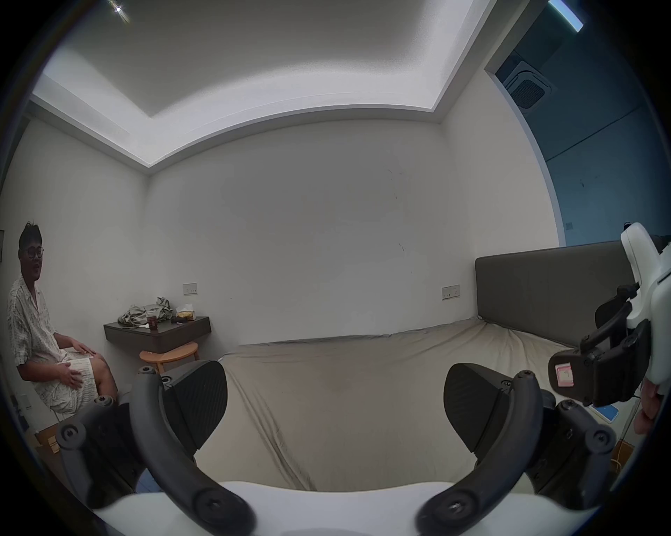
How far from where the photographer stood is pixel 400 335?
53.00 inches

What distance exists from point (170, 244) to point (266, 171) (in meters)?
1.163

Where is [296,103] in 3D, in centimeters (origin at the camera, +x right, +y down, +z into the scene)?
(-36.2, -152.7, 138.6)

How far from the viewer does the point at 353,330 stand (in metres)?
1.433

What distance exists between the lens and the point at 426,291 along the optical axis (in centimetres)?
143.4

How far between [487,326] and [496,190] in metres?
0.997

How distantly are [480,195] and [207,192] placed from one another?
2.323m

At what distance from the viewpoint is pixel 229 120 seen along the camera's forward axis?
4.554ft

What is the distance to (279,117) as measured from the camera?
1335mm

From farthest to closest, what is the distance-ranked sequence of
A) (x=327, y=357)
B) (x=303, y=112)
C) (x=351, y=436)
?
(x=303, y=112) > (x=327, y=357) > (x=351, y=436)

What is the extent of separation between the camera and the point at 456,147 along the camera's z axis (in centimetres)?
135.8

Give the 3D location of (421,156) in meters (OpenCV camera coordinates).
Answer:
(0.750, -0.995, 1.465)

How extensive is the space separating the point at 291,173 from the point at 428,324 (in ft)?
5.363

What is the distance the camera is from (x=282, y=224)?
1456 mm

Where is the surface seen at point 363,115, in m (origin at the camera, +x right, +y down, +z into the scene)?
(0.251, -1.379, 1.424)

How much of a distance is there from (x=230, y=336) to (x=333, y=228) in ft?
3.977

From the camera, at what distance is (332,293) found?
144.0cm

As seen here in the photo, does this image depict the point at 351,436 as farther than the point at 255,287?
No

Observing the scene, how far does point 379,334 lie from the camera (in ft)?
4.655

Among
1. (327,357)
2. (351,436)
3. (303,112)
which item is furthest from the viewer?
(303,112)

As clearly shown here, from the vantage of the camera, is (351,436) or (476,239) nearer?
(351,436)

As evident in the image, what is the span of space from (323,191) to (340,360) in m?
1.204
